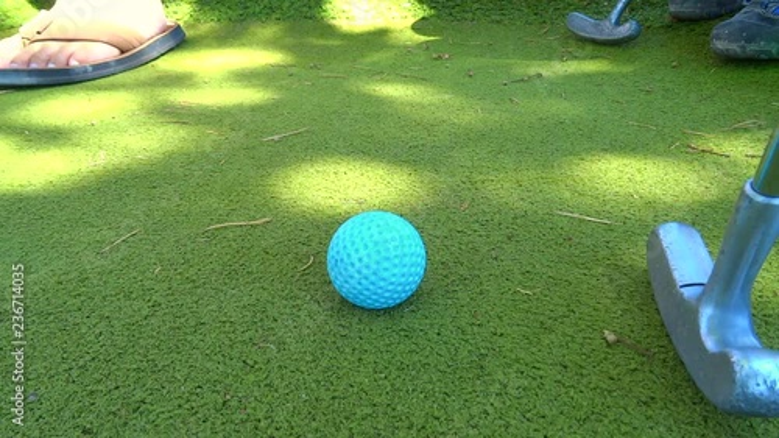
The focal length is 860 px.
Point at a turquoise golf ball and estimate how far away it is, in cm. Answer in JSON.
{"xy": [376, 259], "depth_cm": 36.9}
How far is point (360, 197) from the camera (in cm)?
46.1
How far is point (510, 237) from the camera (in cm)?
42.5
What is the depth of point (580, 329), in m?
0.371
